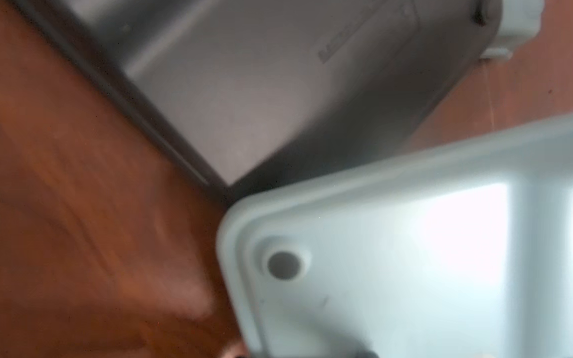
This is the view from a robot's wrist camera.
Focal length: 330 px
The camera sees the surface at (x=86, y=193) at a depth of 83 millimetres.
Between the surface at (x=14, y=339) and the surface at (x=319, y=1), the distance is 101 millimetres.
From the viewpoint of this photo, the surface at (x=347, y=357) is 90 millimetres away.
